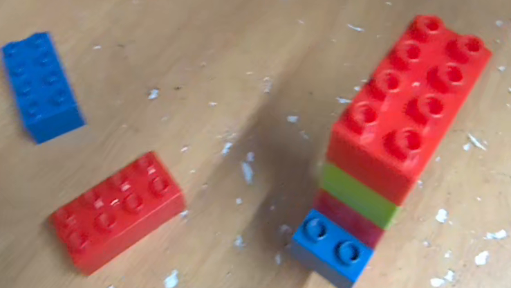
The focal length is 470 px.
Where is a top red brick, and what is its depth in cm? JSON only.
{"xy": [395, 123], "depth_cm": 15.5}
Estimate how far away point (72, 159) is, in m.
0.28
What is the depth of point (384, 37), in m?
0.33
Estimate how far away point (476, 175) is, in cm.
27.7
